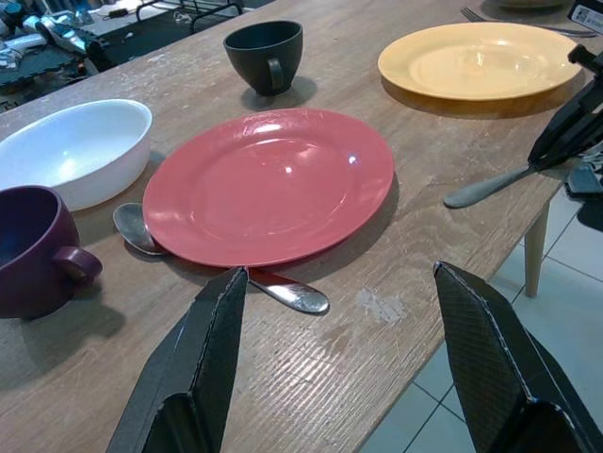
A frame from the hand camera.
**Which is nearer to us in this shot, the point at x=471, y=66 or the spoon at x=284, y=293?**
spoon at x=284, y=293

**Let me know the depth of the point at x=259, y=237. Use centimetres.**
28.7

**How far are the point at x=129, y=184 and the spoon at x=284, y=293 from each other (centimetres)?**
20.5

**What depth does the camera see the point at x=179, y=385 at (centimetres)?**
6.5

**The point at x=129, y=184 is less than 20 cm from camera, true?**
No

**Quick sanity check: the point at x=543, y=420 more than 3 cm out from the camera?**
Yes

